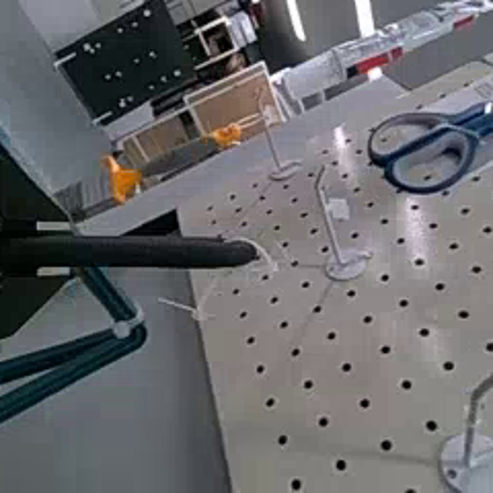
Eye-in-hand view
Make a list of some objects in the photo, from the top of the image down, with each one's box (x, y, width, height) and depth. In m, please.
1. black pegboard panel: [55, 0, 140, 125]; 4.259 m
2. white cable tie: [111, 304, 33, 35]; 0.238 m

